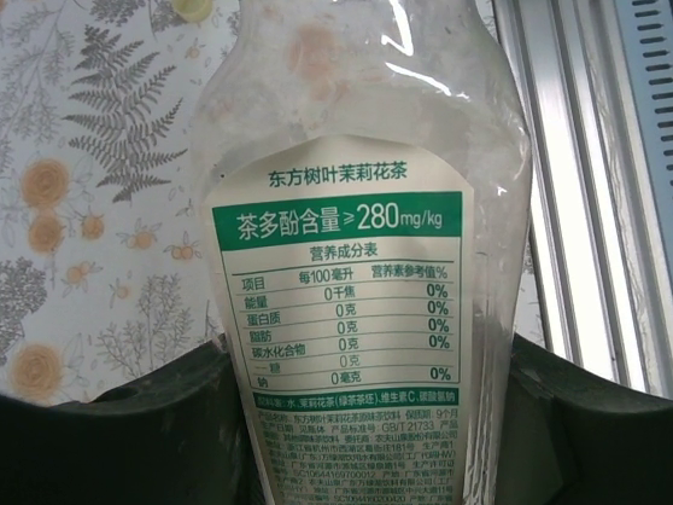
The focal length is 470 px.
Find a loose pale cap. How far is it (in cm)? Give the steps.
Position in the image: (191, 0)
Edges: (170, 1), (212, 1)
Span in pixels = 212 - 170 = 42 px
Actual span ≈ 3.6 cm
Depth = focal length · actual span / span in pixels = 470 · 3.6 / 42 = 40.3 cm
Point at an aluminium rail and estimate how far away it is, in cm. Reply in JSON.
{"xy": [594, 138], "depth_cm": 34.8}
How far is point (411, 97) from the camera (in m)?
0.071
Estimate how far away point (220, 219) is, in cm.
7.5
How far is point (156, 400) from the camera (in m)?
0.071
